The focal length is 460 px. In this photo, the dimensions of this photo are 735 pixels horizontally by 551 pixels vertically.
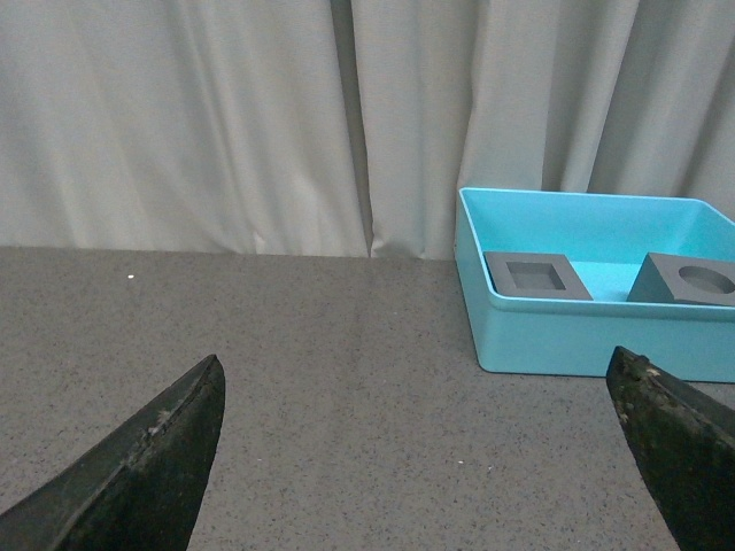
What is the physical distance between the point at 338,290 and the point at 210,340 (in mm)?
166

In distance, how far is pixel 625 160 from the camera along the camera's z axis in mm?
590

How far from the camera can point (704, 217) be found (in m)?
0.583

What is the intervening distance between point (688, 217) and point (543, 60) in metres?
0.295

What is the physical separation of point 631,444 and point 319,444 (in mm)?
331

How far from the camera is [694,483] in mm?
77

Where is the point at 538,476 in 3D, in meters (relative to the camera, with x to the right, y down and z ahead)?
(0.139, 0.158, 0.370)

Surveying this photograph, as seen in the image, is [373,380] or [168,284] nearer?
[373,380]

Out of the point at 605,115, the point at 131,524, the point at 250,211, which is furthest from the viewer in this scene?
the point at 250,211

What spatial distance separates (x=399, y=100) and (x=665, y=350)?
38.1cm

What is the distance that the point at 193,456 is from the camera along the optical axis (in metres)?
0.083

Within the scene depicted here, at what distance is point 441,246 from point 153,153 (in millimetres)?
399

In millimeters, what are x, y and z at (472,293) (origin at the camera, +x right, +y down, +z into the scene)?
(117, 12, 506)

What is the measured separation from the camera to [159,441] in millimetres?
72

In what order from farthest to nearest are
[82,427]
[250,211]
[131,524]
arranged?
1. [250,211]
2. [82,427]
3. [131,524]

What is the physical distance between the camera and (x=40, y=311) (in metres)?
0.530

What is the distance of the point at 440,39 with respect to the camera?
0.512 metres

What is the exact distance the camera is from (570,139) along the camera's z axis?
57.1cm

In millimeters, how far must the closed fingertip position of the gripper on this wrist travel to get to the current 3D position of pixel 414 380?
365

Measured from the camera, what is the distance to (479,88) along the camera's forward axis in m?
0.522

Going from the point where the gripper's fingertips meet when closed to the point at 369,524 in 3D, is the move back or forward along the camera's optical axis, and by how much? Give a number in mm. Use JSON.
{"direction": "forward", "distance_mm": 234}

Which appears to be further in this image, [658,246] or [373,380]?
[658,246]

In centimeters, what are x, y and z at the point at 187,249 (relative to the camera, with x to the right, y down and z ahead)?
(-25.6, -4.7, 65.4)

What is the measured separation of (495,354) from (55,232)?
617 millimetres

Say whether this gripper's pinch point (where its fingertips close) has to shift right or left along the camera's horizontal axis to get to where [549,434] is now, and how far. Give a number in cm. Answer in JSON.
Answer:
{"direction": "right", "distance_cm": 15.2}

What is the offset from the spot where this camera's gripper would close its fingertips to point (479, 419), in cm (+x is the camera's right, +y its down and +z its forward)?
(9.3, 10.7, 31.5)

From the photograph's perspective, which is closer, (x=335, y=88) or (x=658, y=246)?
(x=335, y=88)
